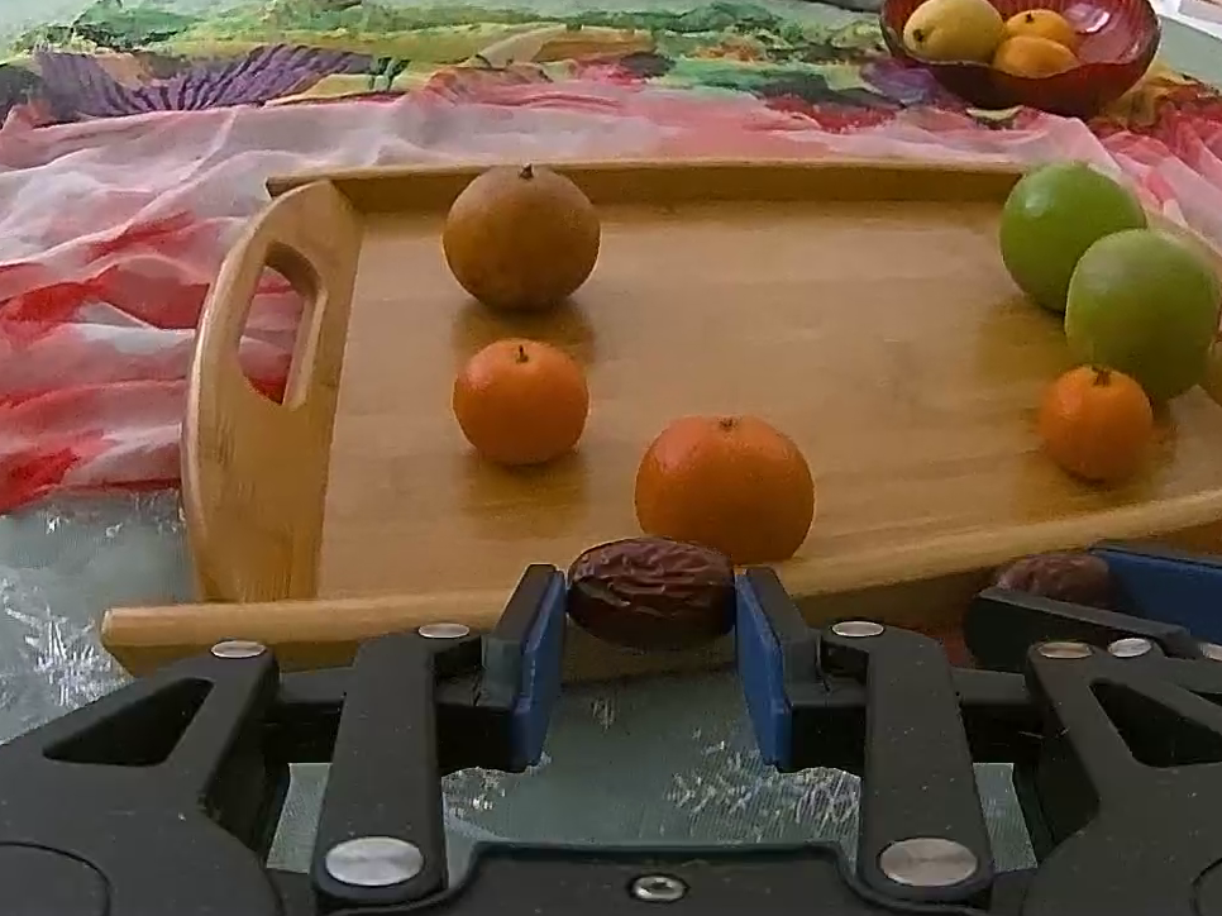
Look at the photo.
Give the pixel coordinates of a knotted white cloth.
I can't spot any knotted white cloth.
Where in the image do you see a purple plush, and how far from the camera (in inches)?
I can't tell, because I don't see any purple plush.
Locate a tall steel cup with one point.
No tall steel cup in view, so I can't say.
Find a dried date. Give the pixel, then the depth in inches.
(650,606), 5.9 in
